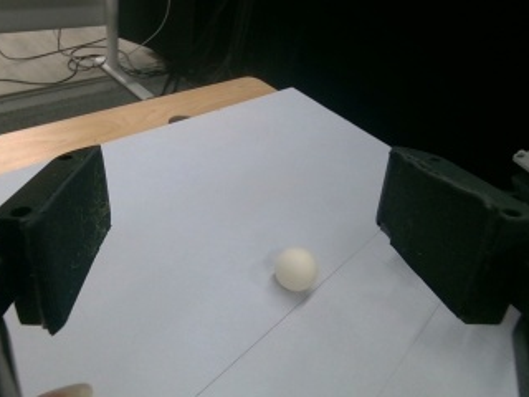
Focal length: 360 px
> how wide the smooth off-white ball at (295, 263) is in cm? Round it. Don't use digits.
four centimetres
> What's the distance to the smooth off-white ball at (295, 263) from the camera position in cm? Round it. Don't use digits.
thirty-two centimetres
